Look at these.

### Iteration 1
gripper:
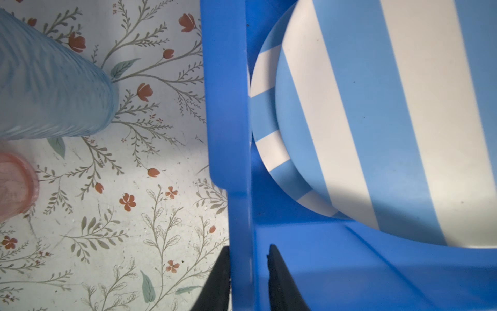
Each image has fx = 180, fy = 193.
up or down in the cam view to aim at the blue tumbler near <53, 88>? Up.

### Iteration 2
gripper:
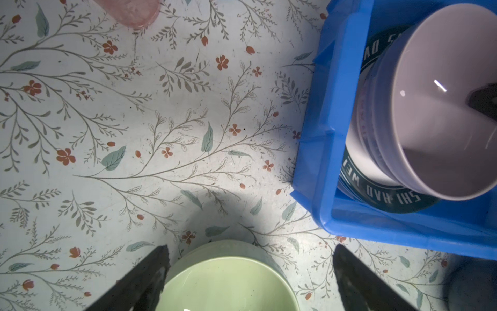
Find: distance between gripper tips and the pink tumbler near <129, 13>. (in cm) Roughly 23.8 centimetres.
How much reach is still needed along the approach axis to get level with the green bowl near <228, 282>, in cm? Roughly 7.5 centimetres.
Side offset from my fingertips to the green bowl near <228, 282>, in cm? Left 2.5 centimetres.
